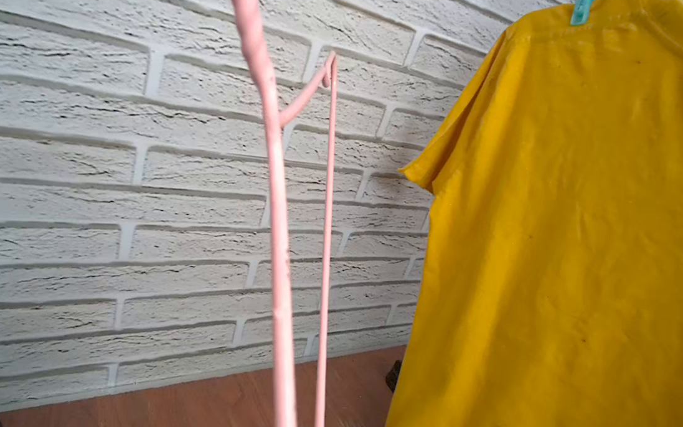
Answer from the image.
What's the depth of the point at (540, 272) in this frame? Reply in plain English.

Its depth is about 40.9 centimeters.

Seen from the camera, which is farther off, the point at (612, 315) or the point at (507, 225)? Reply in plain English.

Looks like the point at (507, 225).

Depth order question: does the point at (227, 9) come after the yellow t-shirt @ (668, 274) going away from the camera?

Yes.

